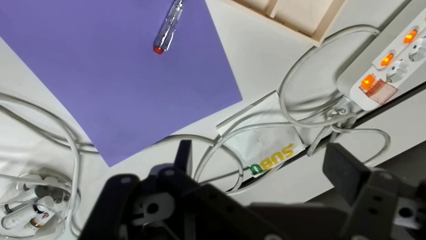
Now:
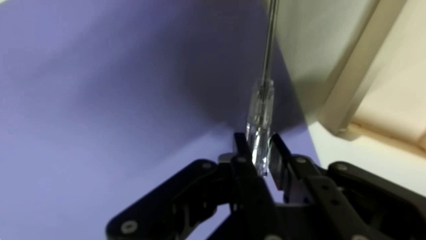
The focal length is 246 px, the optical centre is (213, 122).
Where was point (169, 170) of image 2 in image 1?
[128, 21]
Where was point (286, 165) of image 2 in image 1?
on the gripper
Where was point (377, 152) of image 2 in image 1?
[243, 16]
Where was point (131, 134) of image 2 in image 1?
out of view
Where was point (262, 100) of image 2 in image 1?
out of view
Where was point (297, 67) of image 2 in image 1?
out of view
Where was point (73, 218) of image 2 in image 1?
[71, 52]
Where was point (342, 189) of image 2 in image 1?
on the gripper
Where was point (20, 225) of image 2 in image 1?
[39, 55]
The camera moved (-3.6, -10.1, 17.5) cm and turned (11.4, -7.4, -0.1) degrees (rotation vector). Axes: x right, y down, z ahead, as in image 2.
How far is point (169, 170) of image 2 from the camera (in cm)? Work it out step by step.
Match in image 1: (128, 21)
Lens distortion: small
Corrected for the turn = (128, 21) rotated by (-11.4, 7.4, 0.1) degrees = (166, 77)
Shift in y = 77 − 170 = -93 px
Pixels from centre = 77 − 122 = -45 px
Depth = (focal length × move down − pixels from centre × move ahead) ÷ shift = (246 × (-10.1) − (-45) × 17.5) ÷ (-93) = (-2484.6 − (-787.5)) ÷ (-93) = -1697.1 ÷ (-93) = 18.2 cm
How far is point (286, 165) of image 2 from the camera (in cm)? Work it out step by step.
Match in image 1: it moves with the camera, so can't triangulate
Estimated depth ≈ 13.3 cm
